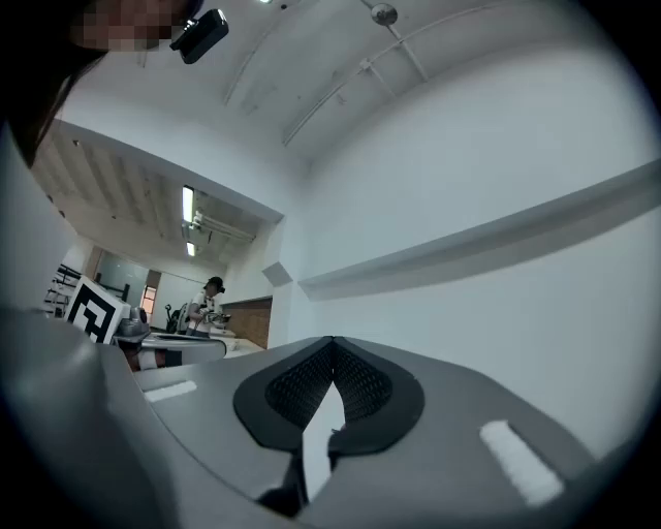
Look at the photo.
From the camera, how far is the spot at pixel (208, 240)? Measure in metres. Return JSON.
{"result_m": 3.79}
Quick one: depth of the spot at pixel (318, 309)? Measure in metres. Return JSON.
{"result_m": 1.22}
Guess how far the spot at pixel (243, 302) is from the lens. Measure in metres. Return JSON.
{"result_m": 2.89}
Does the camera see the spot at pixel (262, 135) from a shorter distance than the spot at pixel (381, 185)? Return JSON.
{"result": false}
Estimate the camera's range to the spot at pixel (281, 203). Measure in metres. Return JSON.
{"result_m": 1.45}
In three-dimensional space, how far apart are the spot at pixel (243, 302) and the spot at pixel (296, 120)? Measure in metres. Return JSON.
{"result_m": 3.23}
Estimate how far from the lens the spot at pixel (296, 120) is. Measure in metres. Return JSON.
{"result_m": 1.50}
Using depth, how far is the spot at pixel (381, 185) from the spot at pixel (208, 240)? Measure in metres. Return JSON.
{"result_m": 4.85}
